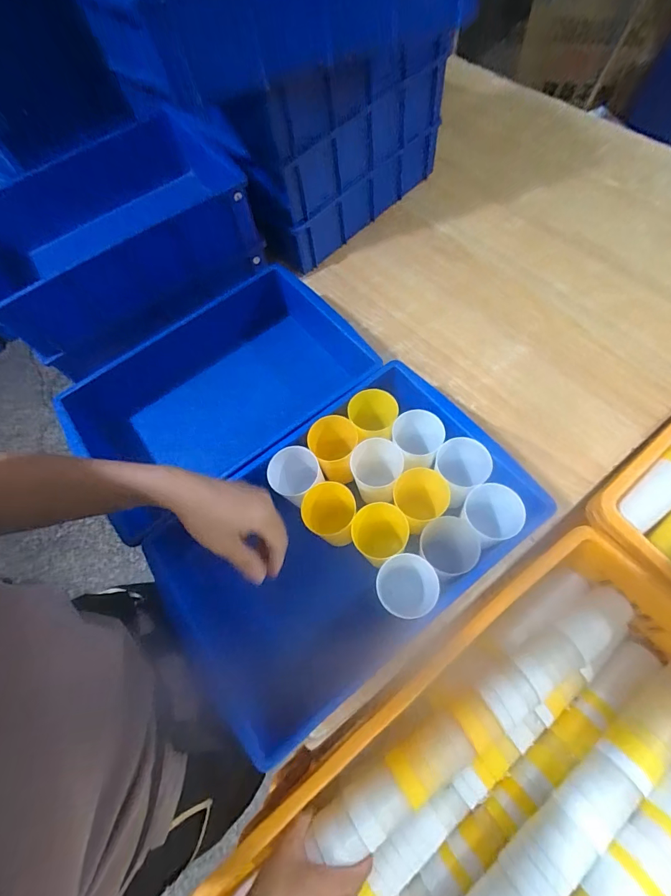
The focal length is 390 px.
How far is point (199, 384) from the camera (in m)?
0.552
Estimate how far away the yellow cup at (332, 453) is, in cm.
52.2
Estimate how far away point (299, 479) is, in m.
0.476
